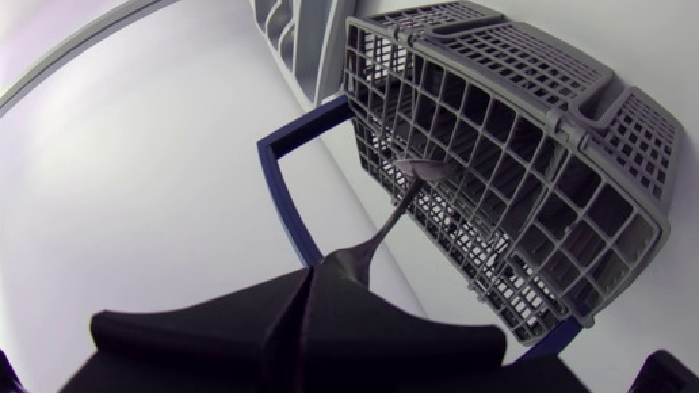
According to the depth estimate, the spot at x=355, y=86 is 20.5 centimetres from the camera.
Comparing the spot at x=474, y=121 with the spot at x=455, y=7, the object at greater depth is the spot at x=455, y=7.
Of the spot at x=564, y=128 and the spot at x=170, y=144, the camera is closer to the spot at x=564, y=128.
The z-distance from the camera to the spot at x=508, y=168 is 14.2 centimetres.
